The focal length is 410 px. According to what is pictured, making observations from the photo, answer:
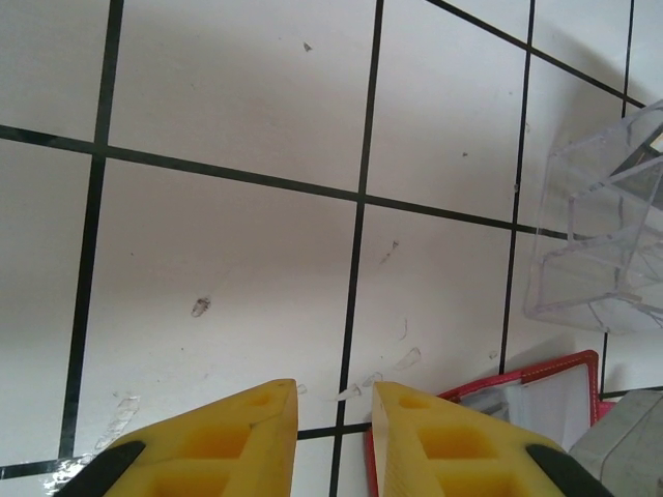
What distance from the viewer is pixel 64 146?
0.126 metres

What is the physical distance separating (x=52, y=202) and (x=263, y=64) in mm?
88

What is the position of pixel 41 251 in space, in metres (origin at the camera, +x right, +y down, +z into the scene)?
(-0.088, 0.000, 0.124)

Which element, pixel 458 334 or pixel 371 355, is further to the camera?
pixel 458 334

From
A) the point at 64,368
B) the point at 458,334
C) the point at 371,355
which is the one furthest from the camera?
the point at 458,334

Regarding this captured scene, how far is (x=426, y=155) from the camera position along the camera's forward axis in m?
0.194

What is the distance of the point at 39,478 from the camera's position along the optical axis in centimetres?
12.5

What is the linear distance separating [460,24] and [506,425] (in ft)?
0.648

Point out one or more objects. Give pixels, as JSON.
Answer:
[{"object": "clear plastic box", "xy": [597, 238]}]

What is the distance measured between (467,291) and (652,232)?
16.6 cm

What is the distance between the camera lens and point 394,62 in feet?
0.603

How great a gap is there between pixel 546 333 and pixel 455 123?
135mm

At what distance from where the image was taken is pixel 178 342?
144mm

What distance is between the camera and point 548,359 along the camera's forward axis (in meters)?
0.241

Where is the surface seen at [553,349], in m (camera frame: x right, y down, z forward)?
(0.134, 0.059, 0.244)

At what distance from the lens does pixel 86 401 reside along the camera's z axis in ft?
0.428

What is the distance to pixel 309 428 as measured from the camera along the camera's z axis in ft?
0.552

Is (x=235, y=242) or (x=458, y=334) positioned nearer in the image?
(x=235, y=242)
